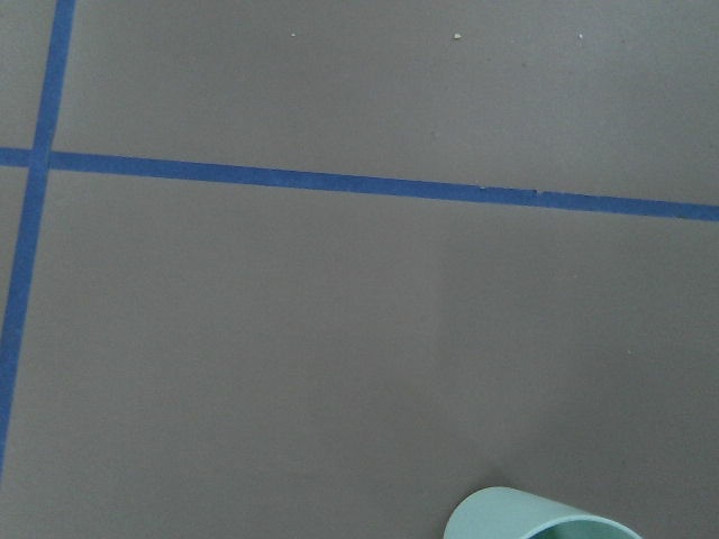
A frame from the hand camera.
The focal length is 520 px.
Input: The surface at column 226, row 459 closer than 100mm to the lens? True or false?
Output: False
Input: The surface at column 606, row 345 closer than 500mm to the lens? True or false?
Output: True
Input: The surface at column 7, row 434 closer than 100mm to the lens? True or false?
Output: False
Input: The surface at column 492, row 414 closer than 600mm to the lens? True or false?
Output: True
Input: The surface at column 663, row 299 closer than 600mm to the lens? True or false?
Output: True
